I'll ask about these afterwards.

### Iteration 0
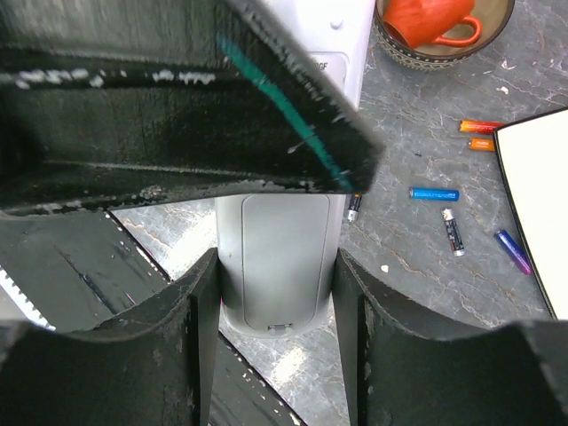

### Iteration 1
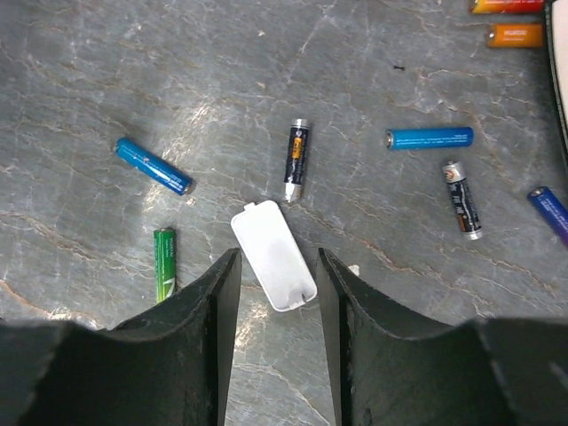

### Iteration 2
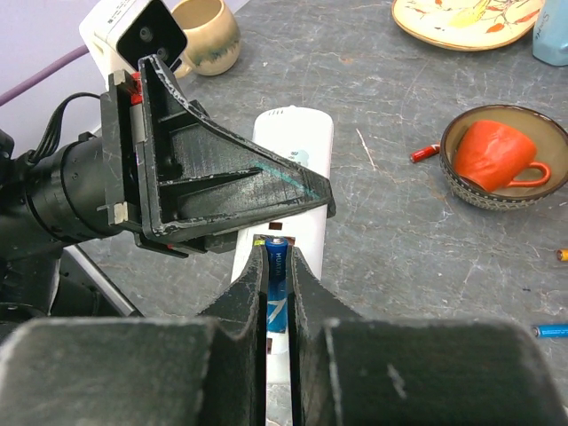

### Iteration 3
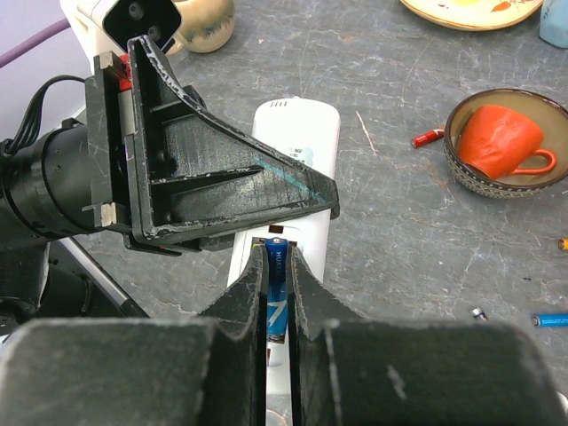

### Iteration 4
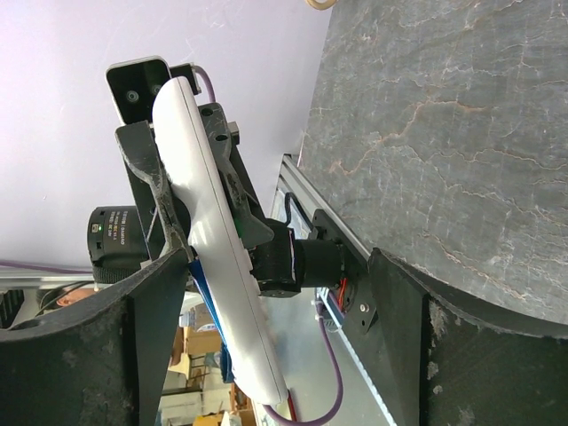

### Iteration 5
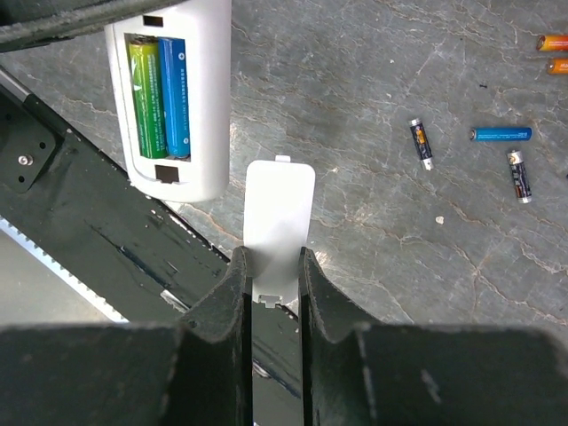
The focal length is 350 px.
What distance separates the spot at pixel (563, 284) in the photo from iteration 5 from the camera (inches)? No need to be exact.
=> About 11 inches.
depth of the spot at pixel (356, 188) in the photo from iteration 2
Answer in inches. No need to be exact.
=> Maybe 16 inches.
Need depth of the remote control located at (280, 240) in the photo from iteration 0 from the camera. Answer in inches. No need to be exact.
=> It's 5 inches away.
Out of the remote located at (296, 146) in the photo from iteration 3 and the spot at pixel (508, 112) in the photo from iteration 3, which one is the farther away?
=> The spot at pixel (508, 112) in the photo from iteration 3 is farther.
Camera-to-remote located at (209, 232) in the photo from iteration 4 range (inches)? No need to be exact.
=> Maybe 5 inches.
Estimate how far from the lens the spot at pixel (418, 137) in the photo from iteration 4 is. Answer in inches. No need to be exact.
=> The depth is 13 inches.
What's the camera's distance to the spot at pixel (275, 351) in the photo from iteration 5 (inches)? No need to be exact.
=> Looks like 13 inches.
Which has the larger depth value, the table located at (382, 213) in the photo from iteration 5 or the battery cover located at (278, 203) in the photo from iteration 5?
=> The table is further away.
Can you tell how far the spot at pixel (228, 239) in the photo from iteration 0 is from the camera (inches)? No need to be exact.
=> The spot at pixel (228, 239) in the photo from iteration 0 sits about 5 inches away.
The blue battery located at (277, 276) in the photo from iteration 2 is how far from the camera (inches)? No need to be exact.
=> The camera is 6 inches from the blue battery located at (277, 276) in the photo from iteration 2.
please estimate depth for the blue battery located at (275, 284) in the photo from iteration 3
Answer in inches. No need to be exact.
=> Estimated at 6 inches.
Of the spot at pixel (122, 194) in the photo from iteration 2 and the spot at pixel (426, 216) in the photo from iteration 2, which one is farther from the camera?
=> The spot at pixel (426, 216) in the photo from iteration 2 is further away.
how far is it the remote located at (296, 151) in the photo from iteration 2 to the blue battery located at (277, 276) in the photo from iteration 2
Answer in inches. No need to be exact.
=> Close to 3 inches.
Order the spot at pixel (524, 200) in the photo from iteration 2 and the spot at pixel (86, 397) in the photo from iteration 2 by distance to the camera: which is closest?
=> Looks like the spot at pixel (86, 397) in the photo from iteration 2.
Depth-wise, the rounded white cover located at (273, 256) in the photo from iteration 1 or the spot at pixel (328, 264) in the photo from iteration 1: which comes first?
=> The closer one is the spot at pixel (328, 264) in the photo from iteration 1.
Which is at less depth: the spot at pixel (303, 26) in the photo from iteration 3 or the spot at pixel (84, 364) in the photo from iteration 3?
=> The spot at pixel (84, 364) in the photo from iteration 3 is closest.
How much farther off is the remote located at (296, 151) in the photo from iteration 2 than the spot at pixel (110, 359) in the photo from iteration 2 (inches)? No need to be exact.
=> About 6 inches further away.
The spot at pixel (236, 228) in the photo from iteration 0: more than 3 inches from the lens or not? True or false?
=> True.
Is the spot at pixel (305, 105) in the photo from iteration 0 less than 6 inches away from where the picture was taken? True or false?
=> True.
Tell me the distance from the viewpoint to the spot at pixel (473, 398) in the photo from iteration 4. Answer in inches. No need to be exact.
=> It's roughly 3 inches from the lens.
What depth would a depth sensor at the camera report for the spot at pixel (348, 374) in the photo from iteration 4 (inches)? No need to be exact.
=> Roughly 17 inches.
